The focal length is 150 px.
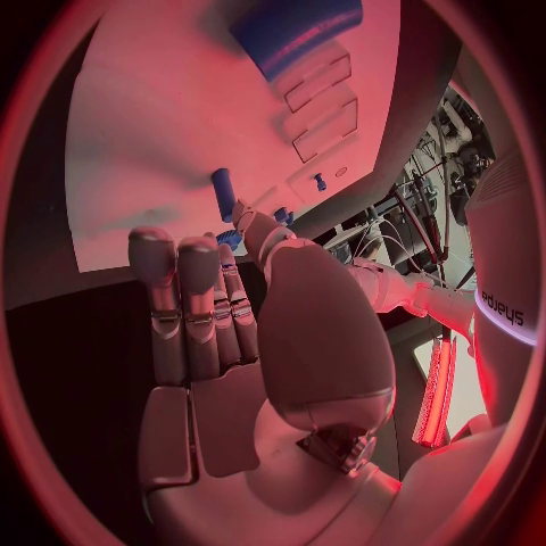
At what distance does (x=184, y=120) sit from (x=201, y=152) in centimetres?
3.1

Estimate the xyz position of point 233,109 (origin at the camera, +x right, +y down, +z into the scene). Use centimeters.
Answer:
(-2.5, -9.4, 8.4)

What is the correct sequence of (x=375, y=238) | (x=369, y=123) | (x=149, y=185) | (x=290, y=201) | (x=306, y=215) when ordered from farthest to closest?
(x=375, y=238), (x=306, y=215), (x=290, y=201), (x=369, y=123), (x=149, y=185)

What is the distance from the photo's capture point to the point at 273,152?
0.141 meters

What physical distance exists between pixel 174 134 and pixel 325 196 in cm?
29.2

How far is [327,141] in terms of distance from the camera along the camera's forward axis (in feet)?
0.410

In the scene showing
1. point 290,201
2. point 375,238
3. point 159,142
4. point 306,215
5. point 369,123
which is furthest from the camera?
point 375,238

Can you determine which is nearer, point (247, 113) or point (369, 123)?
point (247, 113)

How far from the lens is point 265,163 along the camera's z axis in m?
0.151

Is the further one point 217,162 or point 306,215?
point 306,215

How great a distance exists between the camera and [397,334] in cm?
219.9

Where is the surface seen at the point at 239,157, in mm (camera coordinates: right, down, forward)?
(-28, -88, 128)

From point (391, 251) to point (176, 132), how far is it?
1674mm

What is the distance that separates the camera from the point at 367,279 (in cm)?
30.6

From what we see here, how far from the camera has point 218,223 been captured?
21.8cm

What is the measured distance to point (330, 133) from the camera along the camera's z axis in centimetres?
11.6

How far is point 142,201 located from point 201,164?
0.064 metres

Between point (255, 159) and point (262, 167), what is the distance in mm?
16

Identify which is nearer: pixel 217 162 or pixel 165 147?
pixel 165 147

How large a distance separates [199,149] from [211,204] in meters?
0.072

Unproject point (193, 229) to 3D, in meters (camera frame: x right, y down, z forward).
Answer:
(-0.105, -0.048, 0.196)

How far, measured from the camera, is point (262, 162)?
14.7cm

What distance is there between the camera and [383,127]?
0.143 m
